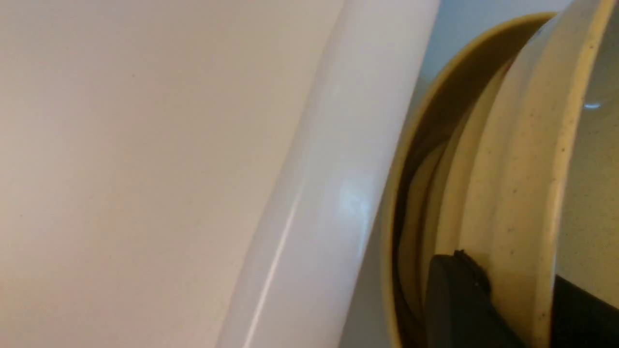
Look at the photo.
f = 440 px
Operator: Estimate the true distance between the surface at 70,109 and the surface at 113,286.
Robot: 9.2 cm
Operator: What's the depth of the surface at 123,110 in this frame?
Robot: 22.9 cm
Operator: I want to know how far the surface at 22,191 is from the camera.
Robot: 21.1 cm
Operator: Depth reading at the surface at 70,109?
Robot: 22.2 cm
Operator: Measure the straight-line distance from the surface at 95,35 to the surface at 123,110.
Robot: 4.3 cm
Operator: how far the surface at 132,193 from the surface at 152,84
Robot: 6.0 cm
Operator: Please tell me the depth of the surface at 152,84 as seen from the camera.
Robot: 23.6 cm
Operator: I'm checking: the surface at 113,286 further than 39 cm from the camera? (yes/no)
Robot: No
